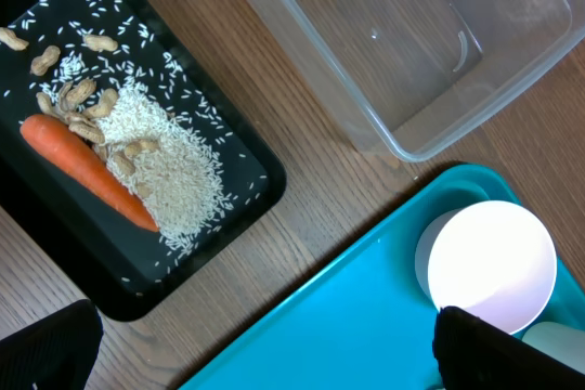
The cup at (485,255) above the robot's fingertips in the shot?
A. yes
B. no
A
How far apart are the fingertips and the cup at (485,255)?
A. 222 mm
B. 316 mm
B
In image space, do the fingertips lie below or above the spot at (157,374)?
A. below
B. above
B
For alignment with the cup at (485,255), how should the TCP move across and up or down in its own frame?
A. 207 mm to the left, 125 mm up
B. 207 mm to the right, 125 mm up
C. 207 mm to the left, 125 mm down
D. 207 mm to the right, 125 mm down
D
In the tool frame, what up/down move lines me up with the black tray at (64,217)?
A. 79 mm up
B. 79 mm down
B
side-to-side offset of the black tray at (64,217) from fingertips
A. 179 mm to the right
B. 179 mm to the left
B
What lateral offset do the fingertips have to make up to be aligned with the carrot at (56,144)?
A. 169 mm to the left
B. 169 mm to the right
A
